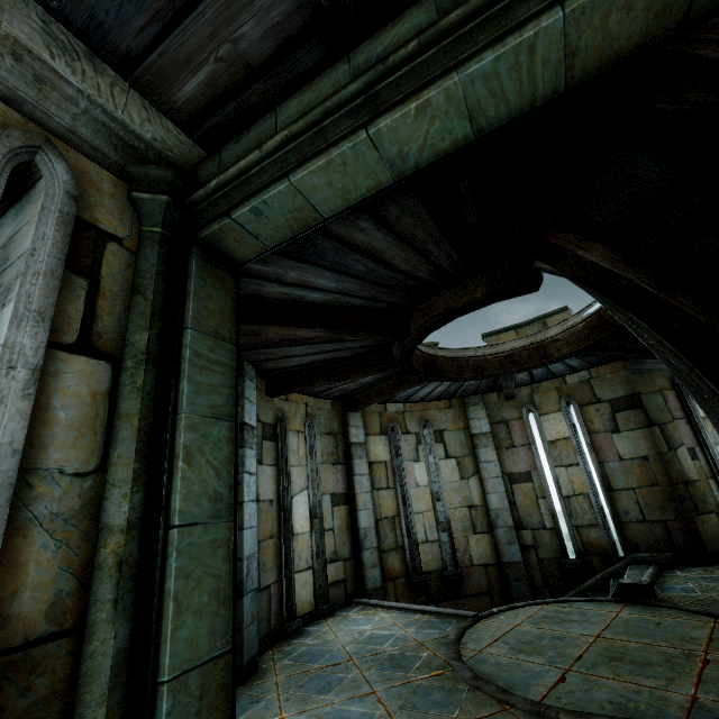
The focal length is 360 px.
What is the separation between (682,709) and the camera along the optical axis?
114 inches

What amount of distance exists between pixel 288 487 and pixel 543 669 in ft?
14.5

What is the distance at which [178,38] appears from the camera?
6.74 feet

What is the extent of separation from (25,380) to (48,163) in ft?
3.80

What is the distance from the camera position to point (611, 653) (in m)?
3.92

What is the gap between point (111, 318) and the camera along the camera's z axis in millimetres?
1921

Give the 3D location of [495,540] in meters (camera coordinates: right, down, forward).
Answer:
(3.22, 4.28, 8.48)

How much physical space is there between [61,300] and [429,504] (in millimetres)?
8615

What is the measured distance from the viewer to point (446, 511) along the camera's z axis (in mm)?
8734

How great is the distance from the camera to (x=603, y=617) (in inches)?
194

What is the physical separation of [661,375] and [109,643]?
1045cm

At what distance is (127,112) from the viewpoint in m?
2.17

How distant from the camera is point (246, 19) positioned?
201 centimetres

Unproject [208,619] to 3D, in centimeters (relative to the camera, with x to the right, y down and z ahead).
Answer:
(-76, 131, 180)

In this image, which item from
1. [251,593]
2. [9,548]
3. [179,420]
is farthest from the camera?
[251,593]

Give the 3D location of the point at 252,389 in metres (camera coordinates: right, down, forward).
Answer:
(-1.76, 0.49, 5.89)

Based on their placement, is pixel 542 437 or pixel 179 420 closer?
pixel 179 420

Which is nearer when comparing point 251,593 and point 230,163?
point 230,163

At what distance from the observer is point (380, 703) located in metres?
3.50

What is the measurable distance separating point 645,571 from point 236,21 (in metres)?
9.55

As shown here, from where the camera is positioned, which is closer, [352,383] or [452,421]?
[352,383]

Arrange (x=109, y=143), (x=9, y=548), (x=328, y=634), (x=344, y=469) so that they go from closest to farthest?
(x=9, y=548) → (x=109, y=143) → (x=328, y=634) → (x=344, y=469)

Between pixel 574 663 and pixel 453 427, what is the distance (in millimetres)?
5930
